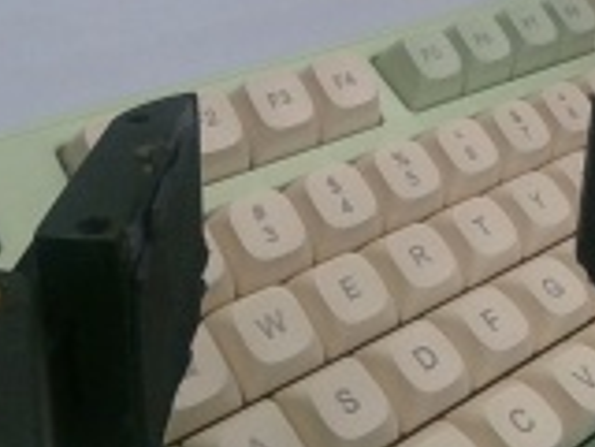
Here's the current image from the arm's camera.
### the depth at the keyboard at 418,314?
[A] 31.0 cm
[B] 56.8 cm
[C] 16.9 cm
[C]

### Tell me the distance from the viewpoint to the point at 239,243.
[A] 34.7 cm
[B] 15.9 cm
[B]

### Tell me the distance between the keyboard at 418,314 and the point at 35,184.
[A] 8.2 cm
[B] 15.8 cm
[A]

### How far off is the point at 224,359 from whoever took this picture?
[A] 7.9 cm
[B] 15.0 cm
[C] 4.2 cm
[B]

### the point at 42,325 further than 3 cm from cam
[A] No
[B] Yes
[B]

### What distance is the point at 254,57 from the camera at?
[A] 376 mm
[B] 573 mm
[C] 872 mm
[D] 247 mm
[D]

